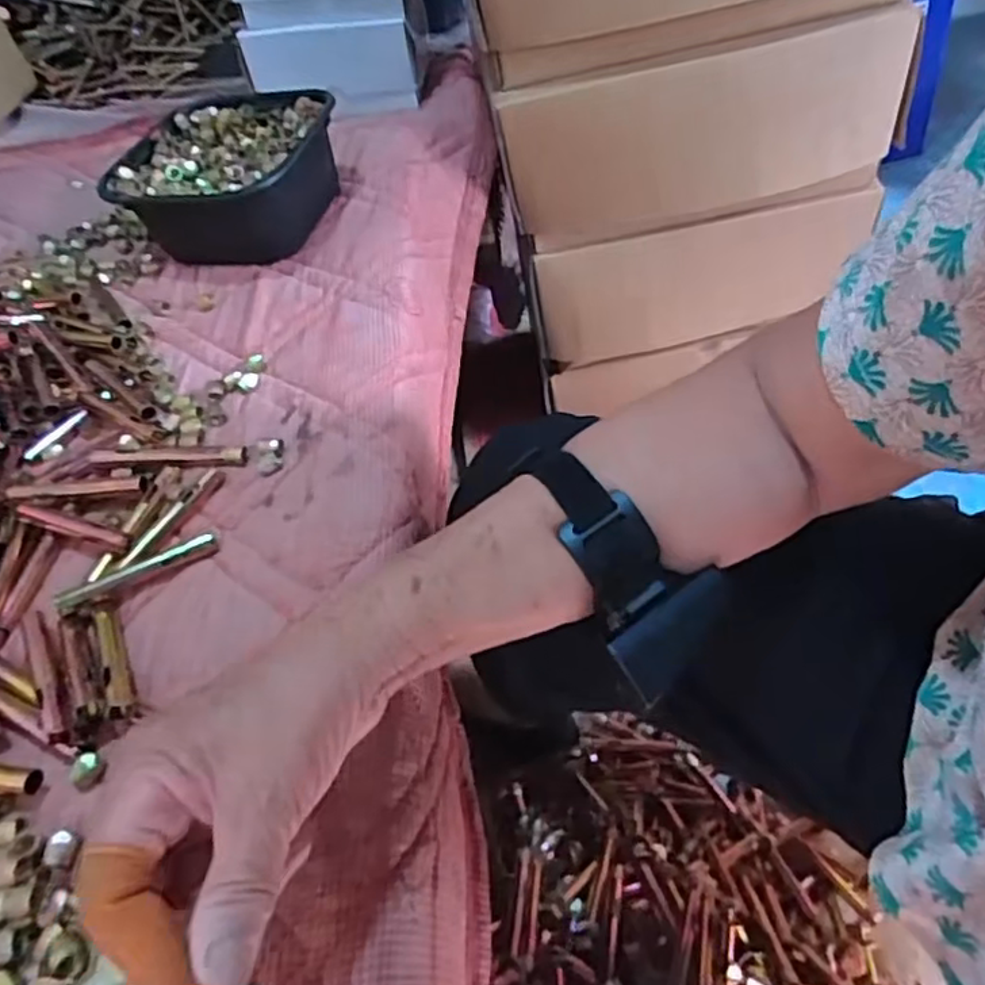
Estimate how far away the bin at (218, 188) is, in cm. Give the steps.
Endpoints: (99, 182), (339, 180)
Physical size ≈ 20.9 cm
Apparent size = √((339 − 99)² + (182 − 180)²) = 240 px
Focal length ≈ 750 px
Depth = focal length × physical size ÷ apparent size = 750 × 20.9 ÷ 240 = 65.3 cm
